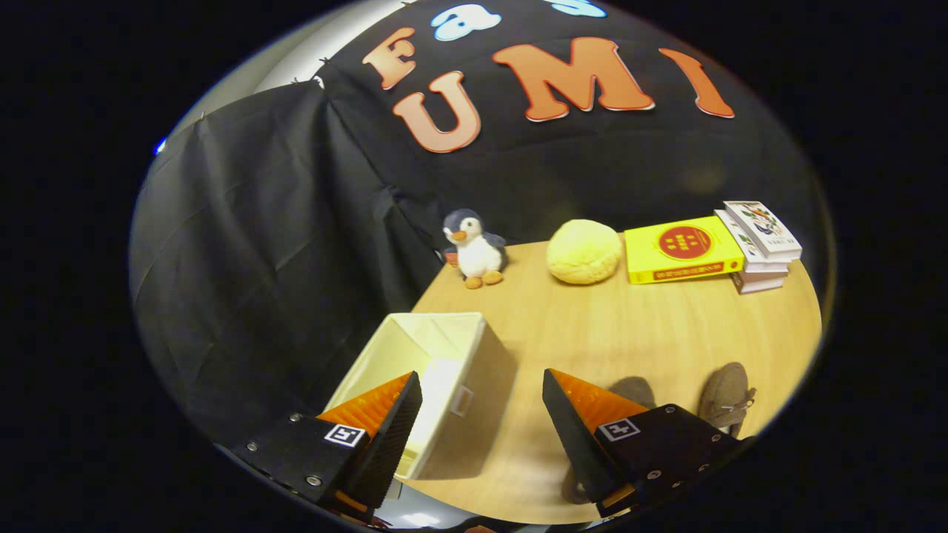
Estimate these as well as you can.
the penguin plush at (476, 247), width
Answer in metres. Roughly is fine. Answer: About 0.13 m
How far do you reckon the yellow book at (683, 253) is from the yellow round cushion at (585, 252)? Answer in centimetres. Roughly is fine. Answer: About 22 cm
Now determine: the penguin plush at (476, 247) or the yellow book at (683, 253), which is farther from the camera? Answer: The penguin plush
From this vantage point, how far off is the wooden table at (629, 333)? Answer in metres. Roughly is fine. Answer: About 0.36 m
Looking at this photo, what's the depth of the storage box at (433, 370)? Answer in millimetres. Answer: About 453 mm
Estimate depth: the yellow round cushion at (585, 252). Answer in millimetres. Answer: About 455 mm
